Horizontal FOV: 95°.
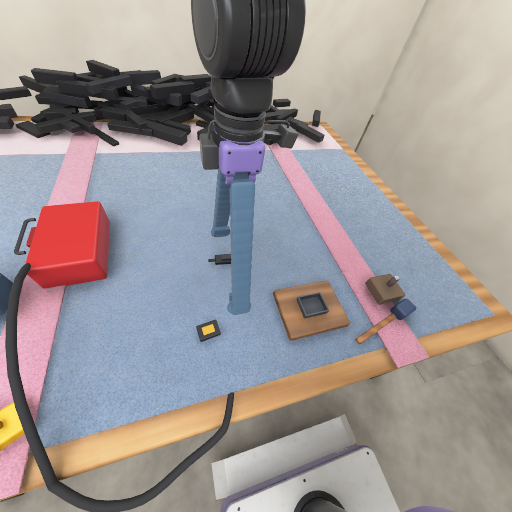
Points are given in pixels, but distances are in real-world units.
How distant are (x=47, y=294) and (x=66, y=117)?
84.5 centimetres

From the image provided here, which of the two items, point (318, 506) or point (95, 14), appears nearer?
point (318, 506)

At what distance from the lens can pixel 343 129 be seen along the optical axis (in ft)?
6.805

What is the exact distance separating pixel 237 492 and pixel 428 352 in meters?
0.798

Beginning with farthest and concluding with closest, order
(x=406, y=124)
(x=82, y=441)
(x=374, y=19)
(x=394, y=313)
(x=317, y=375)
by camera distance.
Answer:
(x=406, y=124)
(x=374, y=19)
(x=394, y=313)
(x=317, y=375)
(x=82, y=441)

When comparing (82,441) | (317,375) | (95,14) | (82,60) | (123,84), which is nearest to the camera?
(82,441)

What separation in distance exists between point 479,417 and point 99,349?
5.718ft

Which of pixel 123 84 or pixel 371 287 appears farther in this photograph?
pixel 123 84

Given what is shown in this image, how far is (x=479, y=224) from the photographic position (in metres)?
1.414

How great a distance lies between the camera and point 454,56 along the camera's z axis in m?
1.420

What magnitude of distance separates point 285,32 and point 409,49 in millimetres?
2204

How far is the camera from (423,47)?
158.1 cm

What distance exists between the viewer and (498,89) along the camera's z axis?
125.2 centimetres

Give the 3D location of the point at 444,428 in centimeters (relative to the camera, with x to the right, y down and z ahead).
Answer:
(91.9, 84.1, 114.4)

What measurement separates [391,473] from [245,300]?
3.882 feet

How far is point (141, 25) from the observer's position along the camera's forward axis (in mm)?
1257

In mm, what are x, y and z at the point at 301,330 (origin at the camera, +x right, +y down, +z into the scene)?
(111, 182, 574)

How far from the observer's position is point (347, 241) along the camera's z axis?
80.5 cm

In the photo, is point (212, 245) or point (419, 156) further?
point (419, 156)

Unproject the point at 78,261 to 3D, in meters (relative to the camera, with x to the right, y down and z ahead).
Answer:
(-0.408, 0.013, 0.539)

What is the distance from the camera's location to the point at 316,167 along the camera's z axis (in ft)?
3.580

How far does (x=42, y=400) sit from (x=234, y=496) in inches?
27.91

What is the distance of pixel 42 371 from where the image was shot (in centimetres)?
46.3
